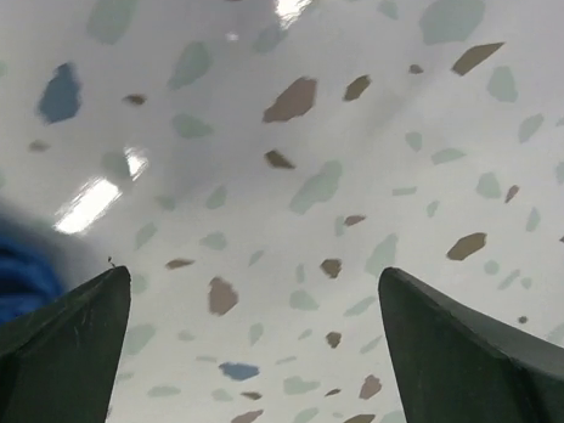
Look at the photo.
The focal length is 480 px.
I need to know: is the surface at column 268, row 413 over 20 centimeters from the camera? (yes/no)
Yes.
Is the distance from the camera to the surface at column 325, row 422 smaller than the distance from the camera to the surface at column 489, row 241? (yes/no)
No.
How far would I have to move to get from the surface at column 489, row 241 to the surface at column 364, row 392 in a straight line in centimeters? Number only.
11.3
